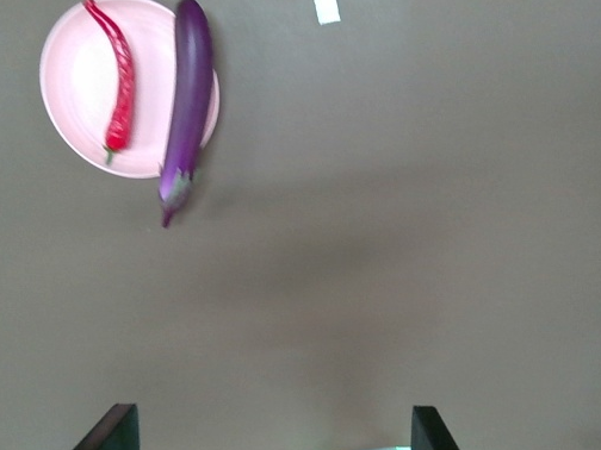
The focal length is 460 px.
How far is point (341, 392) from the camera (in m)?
0.694
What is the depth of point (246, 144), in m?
0.576
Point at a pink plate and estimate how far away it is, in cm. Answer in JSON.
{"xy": [79, 68], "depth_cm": 53.5}
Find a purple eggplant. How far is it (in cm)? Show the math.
Position in the image: (192, 32)
Edges: (178, 211), (198, 4)
Apparent span = sqrt((198 - 178)^2 + (211 - 4)^2) = 208 px
Physical span: about 22.7 cm
Depth = focal length * physical span / apparent span = 460 * 22.7 / 208 = 50.2 cm
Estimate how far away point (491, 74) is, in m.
0.558
